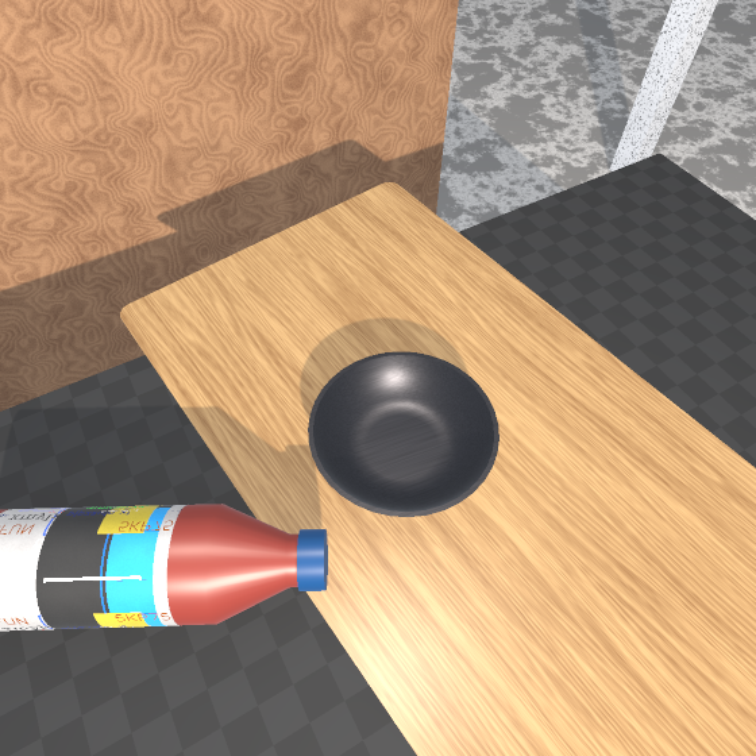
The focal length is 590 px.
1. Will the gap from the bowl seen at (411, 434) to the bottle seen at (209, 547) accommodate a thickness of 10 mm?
yep
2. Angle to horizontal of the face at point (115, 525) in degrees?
~21°
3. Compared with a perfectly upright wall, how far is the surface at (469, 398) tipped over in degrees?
~33°
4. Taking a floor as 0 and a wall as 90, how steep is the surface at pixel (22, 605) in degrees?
~53°
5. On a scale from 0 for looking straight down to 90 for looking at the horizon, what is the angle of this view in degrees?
~36°
